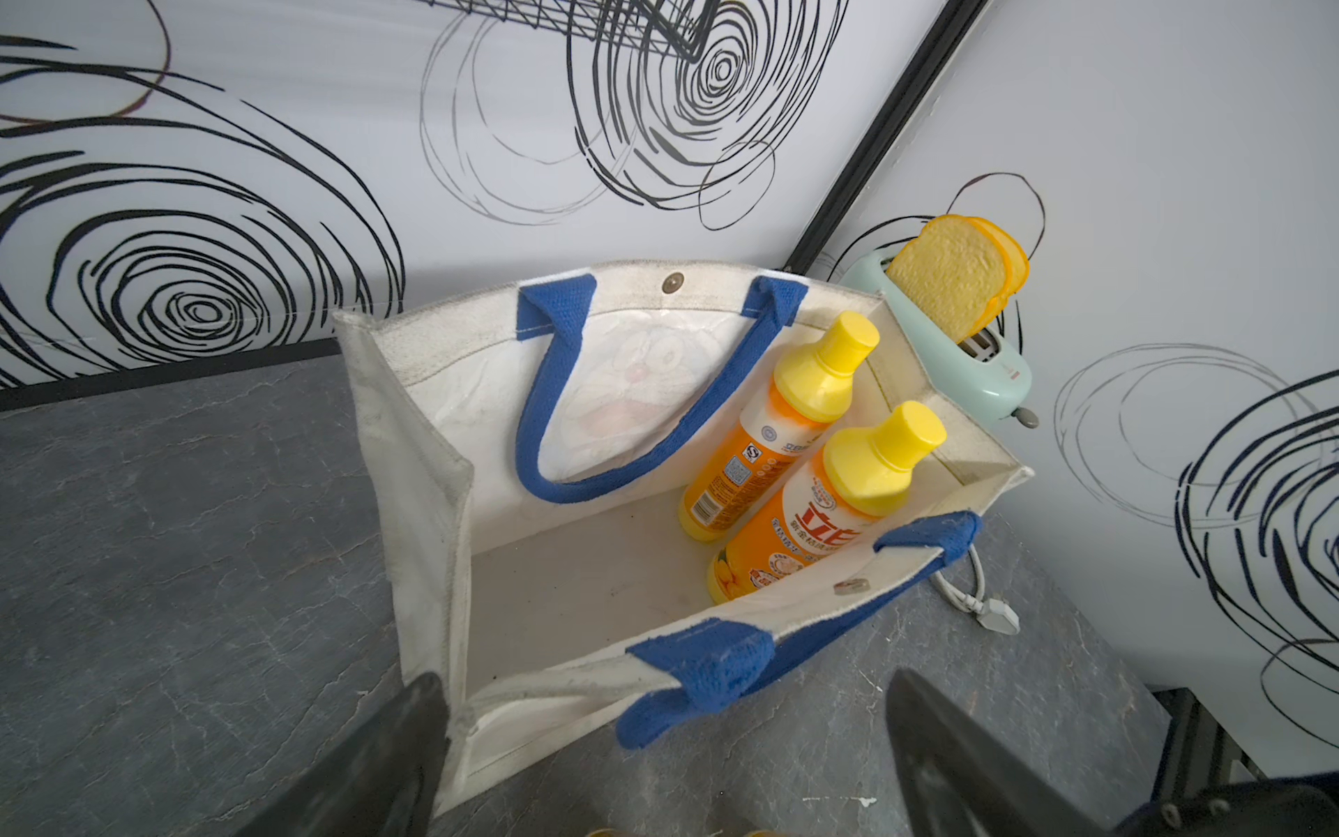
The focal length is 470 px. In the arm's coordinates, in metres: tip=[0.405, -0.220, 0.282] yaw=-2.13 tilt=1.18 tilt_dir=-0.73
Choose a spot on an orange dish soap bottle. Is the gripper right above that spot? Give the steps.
Orange dish soap bottle: pixel (788, 413)
Spot straight below the gripper: (508, 780)
Error right in the picture ≈ 0.122 m
Error up in the picture ≈ 0.174 m
Picture right, in the arm's axes = (cos(yaw), sin(yaw)) = (cos(-2.13), sin(-2.13)) = (-0.531, -0.848)
Picture up, in the arm's axes = (-sin(yaw), cos(yaw)) = (0.848, -0.531)
Move = error right × picture right + error up × picture up = 0.122 × (-0.531, -0.848) + 0.174 × (0.848, -0.531) = (0.083, -0.196) m
Goal = tip + move = (0.405, -0.220) + (0.083, -0.196) = (0.488, -0.416) m
Distance to move = √(0.083² + (-0.196)²) = 0.213 m
Lined up (within 0.02 m)? 0.213 ≥ 0.02, so no
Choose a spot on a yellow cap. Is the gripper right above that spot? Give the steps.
Yellow cap: pixel (848, 341)
Spot straight below the gripper: (508, 780)
Error right in the picture ≈ 0.128 m
Error up in the picture ≈ 0.183 m
Picture right, in the arm's axes = (cos(yaw), sin(yaw)) = (cos(-2.13), sin(-2.13)) = (-0.531, -0.848)
Picture up, in the arm's axes = (-sin(yaw), cos(yaw)) = (0.848, -0.531)
Move = error right × picture right + error up × picture up = 0.128 × (-0.531, -0.848) + 0.183 × (0.848, -0.531) = (0.087, -0.206) m
Goal = tip + move = (0.405, -0.220) + (0.087, -0.206) = (0.492, -0.426) m
Distance to move = √(0.087² + (-0.206)²) = 0.224 m
Lined up (within 0.02 m)? 0.224 ≥ 0.02, so no
